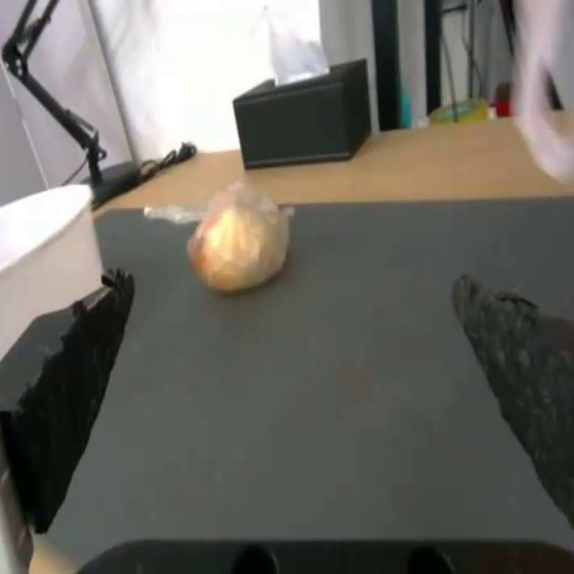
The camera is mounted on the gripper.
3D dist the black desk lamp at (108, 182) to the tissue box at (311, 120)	44.3 cm
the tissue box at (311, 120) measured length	22.3 cm
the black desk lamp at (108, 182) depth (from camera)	80.1 cm
